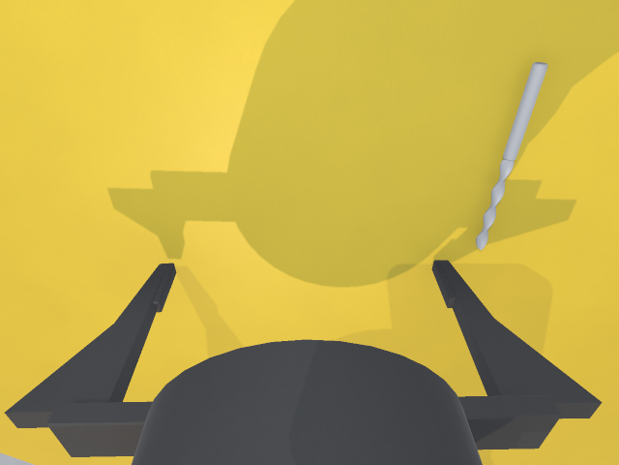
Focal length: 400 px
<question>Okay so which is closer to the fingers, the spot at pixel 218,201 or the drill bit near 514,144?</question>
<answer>the spot at pixel 218,201</answer>
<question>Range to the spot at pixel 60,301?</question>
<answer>17.3 centimetres</answer>
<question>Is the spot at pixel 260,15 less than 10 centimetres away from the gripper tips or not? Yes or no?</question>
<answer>yes</answer>
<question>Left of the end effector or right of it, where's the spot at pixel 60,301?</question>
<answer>left</answer>
